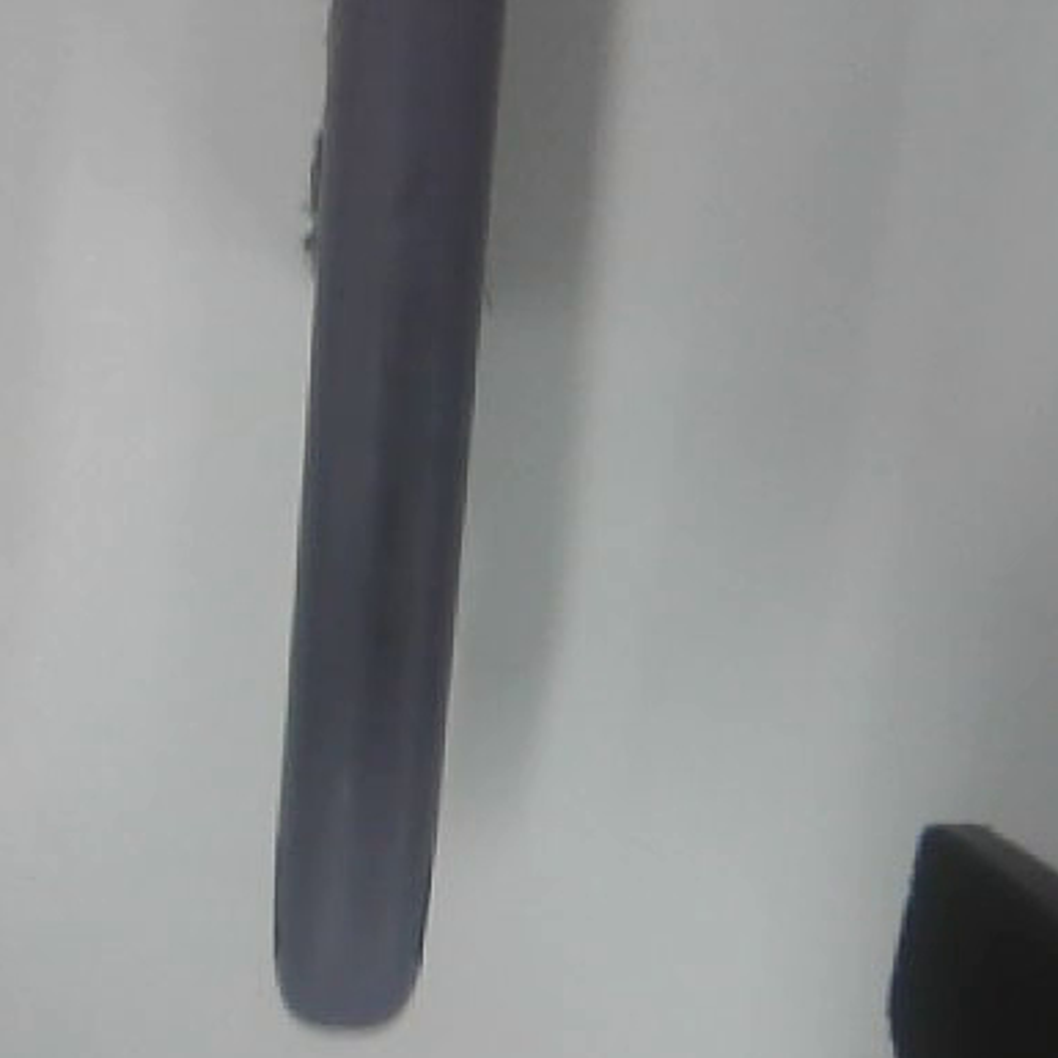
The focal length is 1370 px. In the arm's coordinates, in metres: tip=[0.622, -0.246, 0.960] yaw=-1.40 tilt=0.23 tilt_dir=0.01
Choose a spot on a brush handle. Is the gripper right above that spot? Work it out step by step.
Brush handle: at (416, 34)
Where the gripper would land: (395, 690)
Error right in the image ≈ 0.003 m
Error up in the image ≈ 0.101 m
Image right, in the arm's axes = (cos(yaw), sin(yaw)) = (cos(-1.40), sin(-1.40)) = (0.170, -0.985)
Image up, in the arm's axes = (-sin(yaw), cos(yaw)) = (0.985, 0.170)
Move = error right × image right + error up × image up = 0.003 × (0.170, -0.985) + 0.101 × (0.985, 0.170) = (0.100, 0.014) m
New position = tip + move = (0.622, -0.246) + (0.100, 0.014) = (0.722, -0.232) m
Distance to move = √(0.100² + 0.014²) = 0.101 m
Lined up (within 0.02 m)? 0.101 ≥ 0.02, so no
